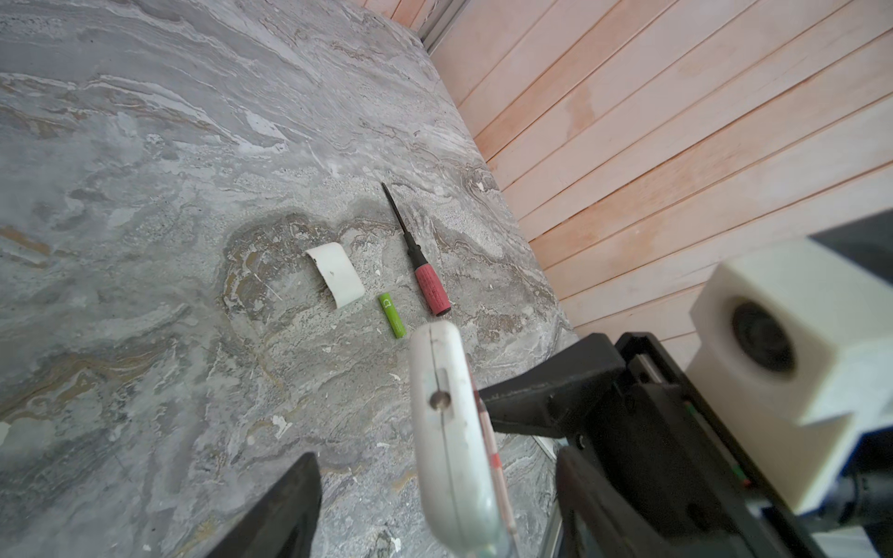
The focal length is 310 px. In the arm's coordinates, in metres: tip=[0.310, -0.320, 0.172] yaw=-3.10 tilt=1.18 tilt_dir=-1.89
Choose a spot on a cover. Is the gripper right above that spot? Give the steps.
Cover: at (336, 280)
Going straight down, the gripper lands at: (434, 469)
Gap right in the image ~ 0.012 m, after correcting for the viewing angle (in raw pixels, the point is left of the landing spot)
Gap up in the image ~ 0.145 m
Image right, in the arm's axes = (cos(yaw), sin(yaw)) = (cos(-3.10), sin(-3.10)) = (-0.999, -0.042)
Image up, in the arm's axes = (-sin(yaw), cos(yaw)) = (0.042, -0.999)
Move = gap right * image right + gap up * image up = 0.012 * (-0.999, -0.042) + 0.145 * (0.042, -0.999) = (-0.006, -0.145) m
New position = tip + move = (0.310, -0.320) + (-0.006, -0.145) = (0.304, -0.465) m
Length of the move = sqrt((-0.006)**2 + (-0.145)**2) = 0.145 m
Lined up (within 0.02 m)? 0.145 >= 0.02, so no
